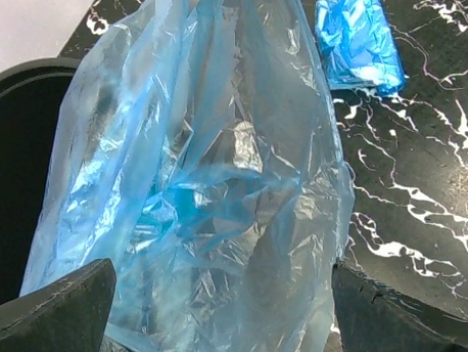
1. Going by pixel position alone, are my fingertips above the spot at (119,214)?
no
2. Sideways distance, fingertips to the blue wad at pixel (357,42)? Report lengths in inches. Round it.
5 to the right
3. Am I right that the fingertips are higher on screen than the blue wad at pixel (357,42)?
no
